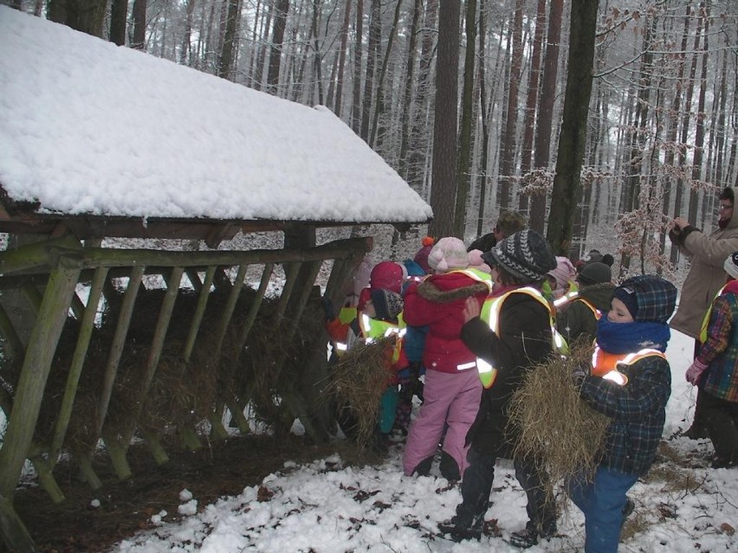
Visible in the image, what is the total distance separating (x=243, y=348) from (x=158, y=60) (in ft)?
7.60

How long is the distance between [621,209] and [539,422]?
108ft

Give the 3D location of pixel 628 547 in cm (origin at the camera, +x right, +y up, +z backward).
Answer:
(165, -172, -362)

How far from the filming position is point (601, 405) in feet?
9.77

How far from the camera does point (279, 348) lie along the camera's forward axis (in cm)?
478

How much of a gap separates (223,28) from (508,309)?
21.6 meters

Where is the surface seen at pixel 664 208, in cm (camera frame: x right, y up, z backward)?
(1271, 294, -2448)

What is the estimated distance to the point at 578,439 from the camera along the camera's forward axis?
3.04 meters

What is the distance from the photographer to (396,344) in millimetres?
4871

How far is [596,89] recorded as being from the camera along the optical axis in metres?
25.0

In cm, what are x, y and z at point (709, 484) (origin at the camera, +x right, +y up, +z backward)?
(272, -166, -455)

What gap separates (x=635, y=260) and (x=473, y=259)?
19.1 metres

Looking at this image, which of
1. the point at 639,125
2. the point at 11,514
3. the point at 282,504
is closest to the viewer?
the point at 11,514

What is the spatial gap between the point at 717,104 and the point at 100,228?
34200 millimetres

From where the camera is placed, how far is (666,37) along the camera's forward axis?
1591cm

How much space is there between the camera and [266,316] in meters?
4.84

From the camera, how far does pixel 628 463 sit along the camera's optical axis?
3.05m

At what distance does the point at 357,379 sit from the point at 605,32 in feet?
16.2

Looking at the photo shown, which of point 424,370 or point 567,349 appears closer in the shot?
point 567,349

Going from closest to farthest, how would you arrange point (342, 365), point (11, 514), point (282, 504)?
point (11, 514), point (282, 504), point (342, 365)

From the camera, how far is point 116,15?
7.37m

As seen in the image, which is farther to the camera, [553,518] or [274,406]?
[274,406]

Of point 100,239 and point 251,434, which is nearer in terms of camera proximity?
point 100,239
